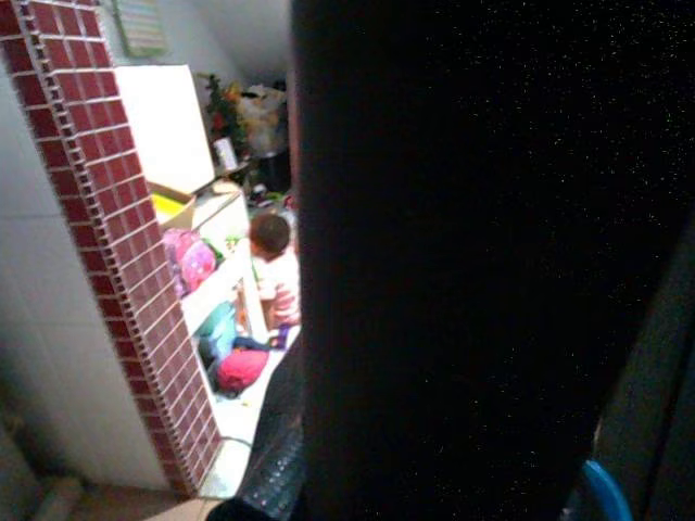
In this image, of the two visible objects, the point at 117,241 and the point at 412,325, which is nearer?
the point at 412,325

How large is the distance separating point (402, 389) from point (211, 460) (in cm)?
122.4

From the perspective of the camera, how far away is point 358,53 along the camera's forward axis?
49mm

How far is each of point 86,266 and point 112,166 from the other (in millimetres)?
185

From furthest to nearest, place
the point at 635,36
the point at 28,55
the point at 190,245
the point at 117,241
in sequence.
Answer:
the point at 190,245 > the point at 117,241 > the point at 28,55 > the point at 635,36

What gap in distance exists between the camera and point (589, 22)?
1.82 inches

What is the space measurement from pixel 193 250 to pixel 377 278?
121.5 centimetres

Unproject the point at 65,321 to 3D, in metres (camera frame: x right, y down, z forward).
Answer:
(-0.546, 0.132, 0.862)

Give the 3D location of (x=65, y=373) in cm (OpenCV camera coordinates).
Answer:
(-58.4, 25.0, 92.3)

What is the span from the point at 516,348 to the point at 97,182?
830 mm

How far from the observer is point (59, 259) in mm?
801

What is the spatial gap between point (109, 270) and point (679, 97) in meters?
0.88

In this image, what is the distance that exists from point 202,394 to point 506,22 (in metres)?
1.17

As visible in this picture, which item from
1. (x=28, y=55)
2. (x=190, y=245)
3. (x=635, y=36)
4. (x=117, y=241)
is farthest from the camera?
(x=190, y=245)

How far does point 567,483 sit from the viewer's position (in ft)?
0.22

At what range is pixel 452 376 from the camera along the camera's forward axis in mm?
62

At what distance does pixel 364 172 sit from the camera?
0.05 m

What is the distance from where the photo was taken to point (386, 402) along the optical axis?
0.209ft

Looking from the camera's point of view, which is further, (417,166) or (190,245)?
(190,245)

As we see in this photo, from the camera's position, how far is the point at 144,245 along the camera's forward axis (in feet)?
2.89

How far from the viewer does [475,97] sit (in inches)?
1.97

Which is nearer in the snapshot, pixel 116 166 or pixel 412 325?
pixel 412 325

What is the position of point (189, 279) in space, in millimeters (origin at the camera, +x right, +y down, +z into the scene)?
(-407, 66, 1150)
